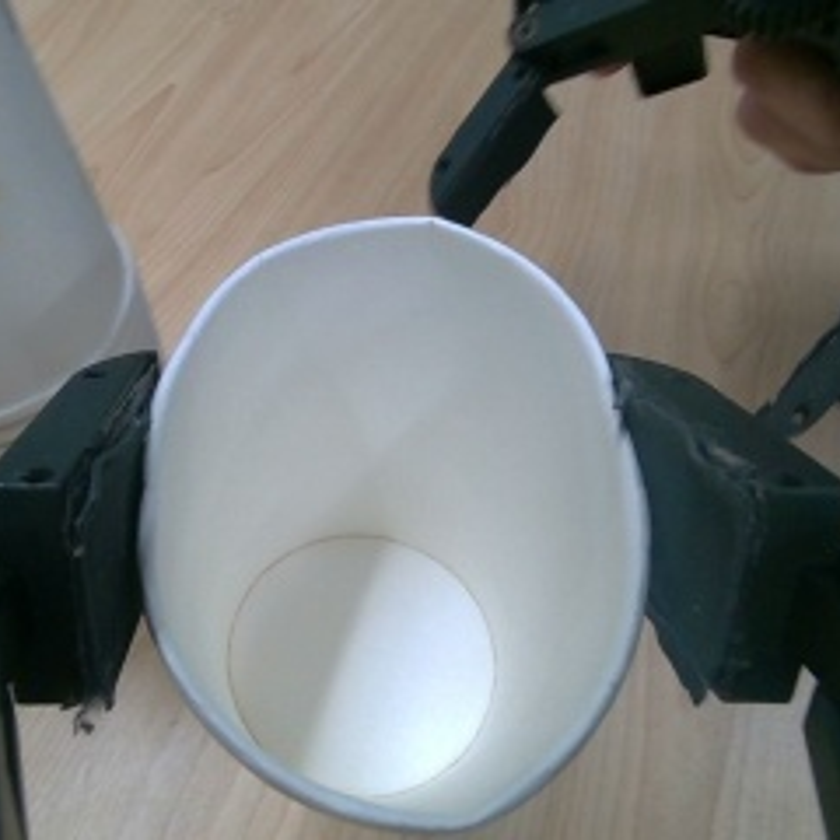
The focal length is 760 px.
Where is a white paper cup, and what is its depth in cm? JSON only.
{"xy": [397, 512], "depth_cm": 14.2}
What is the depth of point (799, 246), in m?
0.318
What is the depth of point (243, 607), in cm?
13.9
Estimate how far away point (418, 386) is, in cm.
12.4
